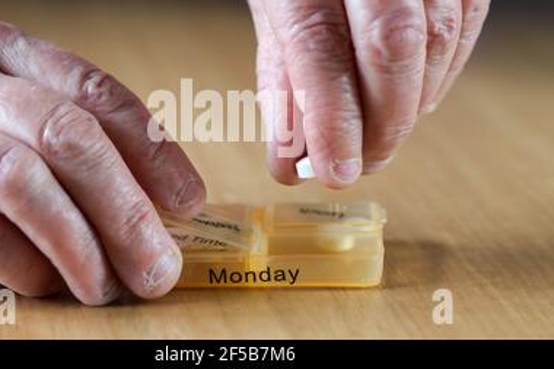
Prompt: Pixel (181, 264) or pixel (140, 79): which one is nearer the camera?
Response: Pixel (181, 264)

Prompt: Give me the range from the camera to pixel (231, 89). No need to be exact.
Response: 89 cm

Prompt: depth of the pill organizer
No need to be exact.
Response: 66 cm

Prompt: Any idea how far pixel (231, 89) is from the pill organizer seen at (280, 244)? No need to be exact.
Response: 24 cm

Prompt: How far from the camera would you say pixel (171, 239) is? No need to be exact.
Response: 64 cm

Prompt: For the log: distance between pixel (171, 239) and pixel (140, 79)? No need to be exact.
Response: 27 cm

